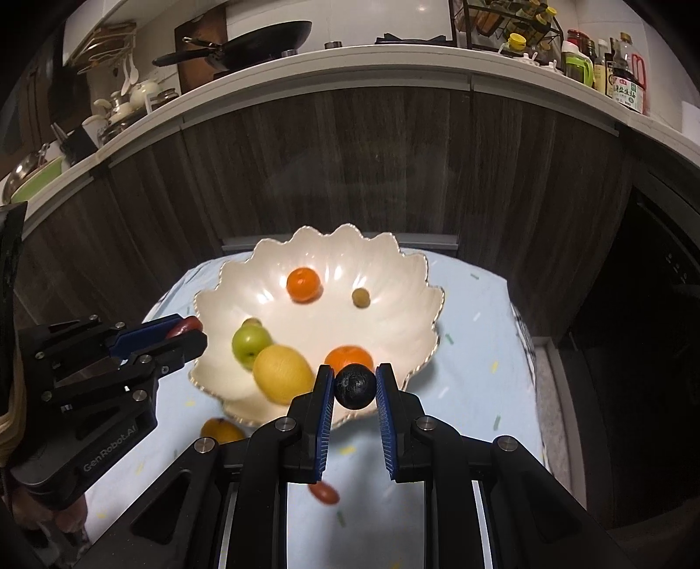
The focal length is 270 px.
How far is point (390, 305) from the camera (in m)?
0.324
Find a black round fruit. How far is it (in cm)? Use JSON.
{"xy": [355, 389], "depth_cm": 10.9}
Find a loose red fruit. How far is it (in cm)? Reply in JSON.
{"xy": [323, 492], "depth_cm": 18.3}
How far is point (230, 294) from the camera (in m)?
0.328
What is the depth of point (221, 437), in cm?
20.2
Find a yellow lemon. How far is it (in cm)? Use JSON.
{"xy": [282, 374], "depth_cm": 22.8}
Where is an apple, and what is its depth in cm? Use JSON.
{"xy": [248, 344], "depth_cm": 26.2}
